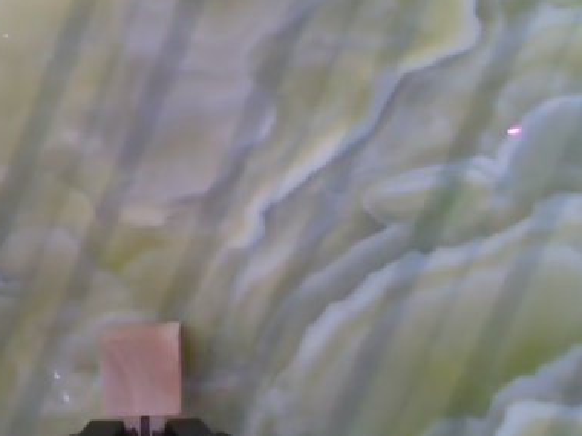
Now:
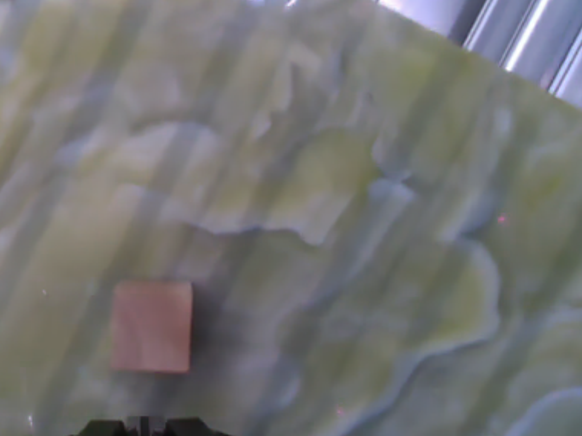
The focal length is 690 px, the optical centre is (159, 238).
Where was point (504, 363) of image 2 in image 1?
[491, 75]
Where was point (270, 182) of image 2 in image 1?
out of view
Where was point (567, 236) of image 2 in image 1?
out of view
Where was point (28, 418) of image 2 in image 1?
[0, 172]
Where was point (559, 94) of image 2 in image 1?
out of view
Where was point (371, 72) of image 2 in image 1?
out of view
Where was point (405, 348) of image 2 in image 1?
[383, 67]
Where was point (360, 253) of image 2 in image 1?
out of view
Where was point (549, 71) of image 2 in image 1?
out of view
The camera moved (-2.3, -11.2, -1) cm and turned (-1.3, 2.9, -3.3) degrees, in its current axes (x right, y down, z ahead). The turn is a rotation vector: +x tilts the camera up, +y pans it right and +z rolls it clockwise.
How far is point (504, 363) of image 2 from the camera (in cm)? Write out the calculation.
Match in image 1: (491, 75)
Lens distortion: small
Without the rotation = (491, 75) rotated by (1.3, -2.9, 3.3) degrees = (460, 80)
Parallax in y = 80 - 363 = -283 px
Pixels from centre = 80 - 238 = -158 px
Depth = (focal length × move down - pixels from centre × move ahead) / parallax = (690 × (-11.2) - (-158) × (-1)) / (-283) = (-7728 - 158) / (-283) = -7886 / (-283) = 27.9 cm
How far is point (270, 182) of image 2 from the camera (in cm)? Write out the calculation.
Match in image 1: out of view, so can't triangulate
Estimated depth ≈ 27.8 cm
